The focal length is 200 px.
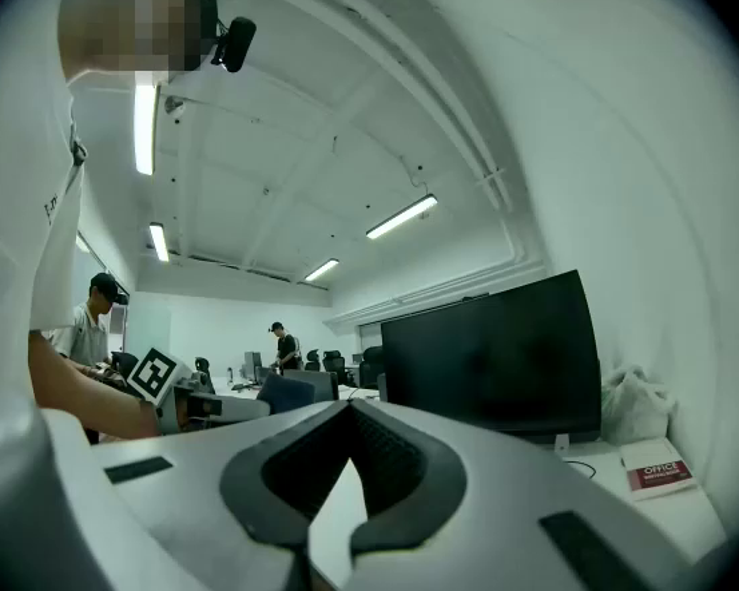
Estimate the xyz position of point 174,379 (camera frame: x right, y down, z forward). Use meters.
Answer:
(-0.230, 0.100, 0.167)

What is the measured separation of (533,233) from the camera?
2612 millimetres

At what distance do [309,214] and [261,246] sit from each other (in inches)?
60.06

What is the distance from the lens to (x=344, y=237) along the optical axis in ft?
13.425

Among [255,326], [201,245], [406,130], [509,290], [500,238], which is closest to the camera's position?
[509,290]

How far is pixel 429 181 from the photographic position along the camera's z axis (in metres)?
2.819

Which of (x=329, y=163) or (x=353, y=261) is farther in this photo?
(x=353, y=261)

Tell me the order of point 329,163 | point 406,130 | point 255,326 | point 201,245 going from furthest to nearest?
point 255,326
point 201,245
point 329,163
point 406,130

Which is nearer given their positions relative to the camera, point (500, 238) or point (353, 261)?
point (500, 238)

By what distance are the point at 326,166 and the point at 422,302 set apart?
10.071ft

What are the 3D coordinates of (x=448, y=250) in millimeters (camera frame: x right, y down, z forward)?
(1485, -838, 3647)

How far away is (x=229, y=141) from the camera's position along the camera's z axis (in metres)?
1.764

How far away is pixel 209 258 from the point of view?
157.98 inches

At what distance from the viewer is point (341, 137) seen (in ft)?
6.650

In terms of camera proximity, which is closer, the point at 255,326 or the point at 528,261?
the point at 528,261

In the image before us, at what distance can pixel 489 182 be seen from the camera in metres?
2.221

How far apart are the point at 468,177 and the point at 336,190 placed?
6.653ft

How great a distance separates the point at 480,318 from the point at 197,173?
358.1 centimetres

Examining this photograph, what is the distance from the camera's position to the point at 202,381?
0.765 ft

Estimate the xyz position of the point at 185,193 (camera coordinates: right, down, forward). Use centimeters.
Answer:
(-273.9, -157.3, 214.8)

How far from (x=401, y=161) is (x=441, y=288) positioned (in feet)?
7.334

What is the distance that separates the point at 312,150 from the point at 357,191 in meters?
1.017

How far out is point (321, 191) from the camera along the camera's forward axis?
2.842 meters
